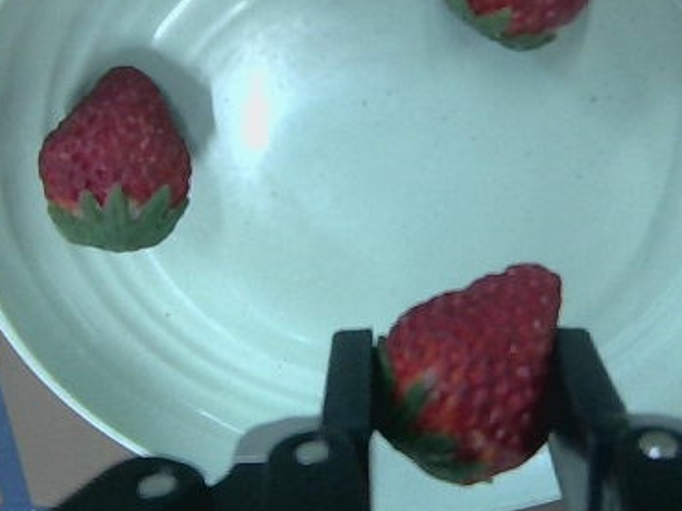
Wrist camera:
> What would you say the width of the strawberry near x=115, y=161 is?
31 millimeters
> the depth at the strawberry near x=115, y=161?
174 millimeters
> Find the distance between the plate near x=664, y=155 and the strawberry near x=115, y=161.
122 millimeters
